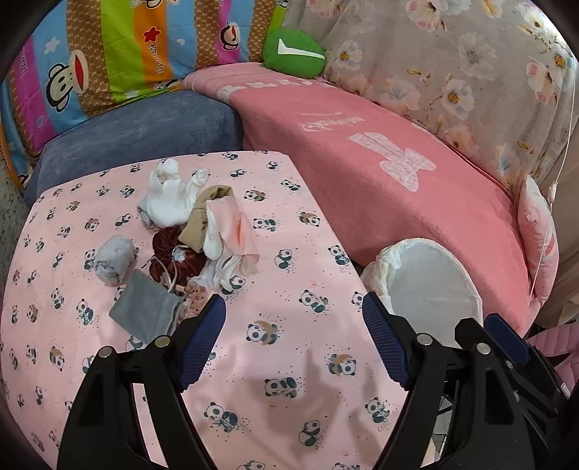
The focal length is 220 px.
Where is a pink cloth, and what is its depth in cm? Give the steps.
Pixel: (236, 230)
Opposite edges: (221, 198), (251, 267)
Apparent span = sqrt((251 - 221)^2 + (267 - 198)^2) = 75 px
Physical span ≈ 8.9 cm
Distance = focal length * physical span / apparent span = 220 * 8.9 / 75 = 26.1 cm
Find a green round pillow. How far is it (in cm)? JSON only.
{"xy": [290, 51], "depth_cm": 85.5}
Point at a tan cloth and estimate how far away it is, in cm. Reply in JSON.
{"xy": [191, 235], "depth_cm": 22.4}
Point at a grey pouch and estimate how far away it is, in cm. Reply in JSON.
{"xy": [147, 310], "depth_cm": 19.4}
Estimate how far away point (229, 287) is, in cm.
24.8
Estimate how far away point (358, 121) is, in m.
0.628
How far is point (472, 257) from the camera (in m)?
0.352
